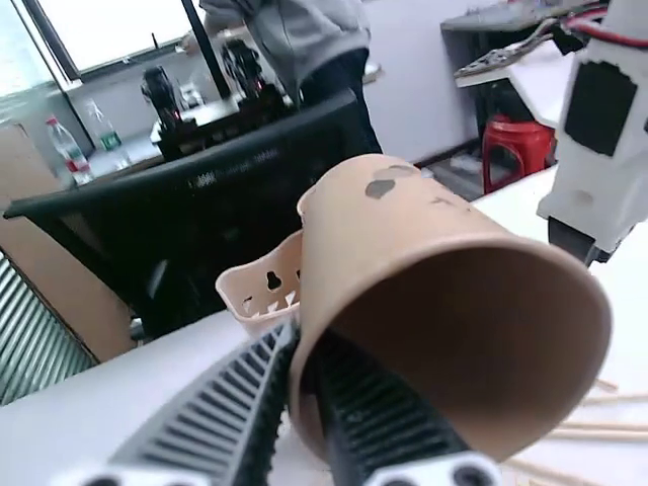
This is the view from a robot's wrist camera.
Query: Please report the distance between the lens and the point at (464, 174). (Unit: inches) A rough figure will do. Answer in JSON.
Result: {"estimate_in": 82}
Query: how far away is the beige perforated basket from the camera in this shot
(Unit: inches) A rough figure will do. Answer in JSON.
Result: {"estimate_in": 13}
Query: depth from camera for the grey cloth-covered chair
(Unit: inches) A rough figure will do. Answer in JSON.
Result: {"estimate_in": null}
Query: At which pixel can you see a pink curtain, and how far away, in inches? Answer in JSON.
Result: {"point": null, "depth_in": null}
